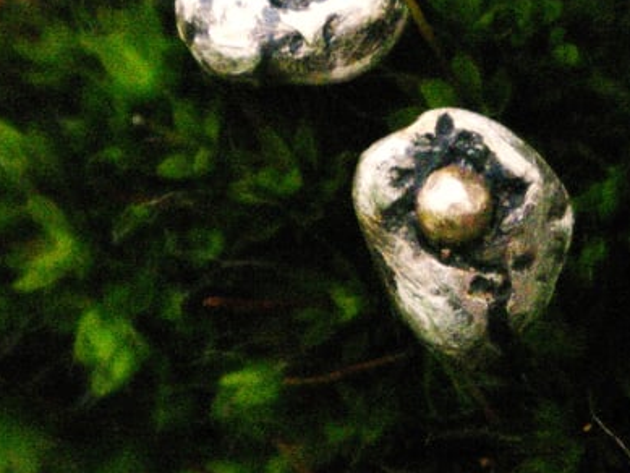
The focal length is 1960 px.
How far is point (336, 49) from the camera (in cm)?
8.4
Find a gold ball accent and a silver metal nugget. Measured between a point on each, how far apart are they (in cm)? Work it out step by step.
Gold ball accent: pixel (454, 206), depth ≈ 7.7 cm
Silver metal nugget: pixel (462, 230), depth ≈ 7.8 cm
Offset in the image plane ≈ 0.1 cm
Depth offset = 7.8 - 7.7 = 0.1 cm
Total distance = √(offset in the image plane² + depth offset²) = √(0.1² + 0.1²) = 0.1 cm
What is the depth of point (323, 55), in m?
0.08
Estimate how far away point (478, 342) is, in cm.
8.1
